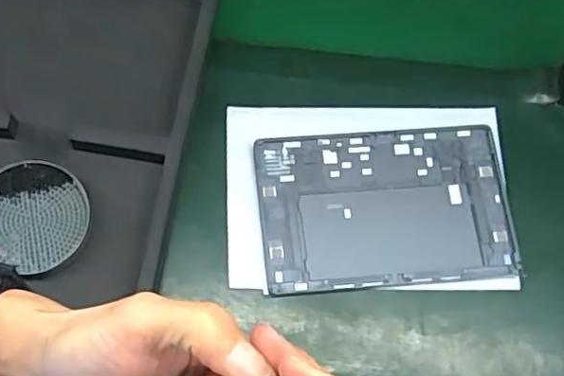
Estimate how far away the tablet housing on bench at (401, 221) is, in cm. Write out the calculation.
Edges: (258, 219), (506, 201)
Real span ≈ 25.4 cm
Span in pixels = sqrt((506 - 258)^2 + (219 - 201)^2) = 249 px
Focal length ≈ 580 px
Depth = focal length * real span / span in pixels = 580 * 25.4 / 249 = 59.2 cm
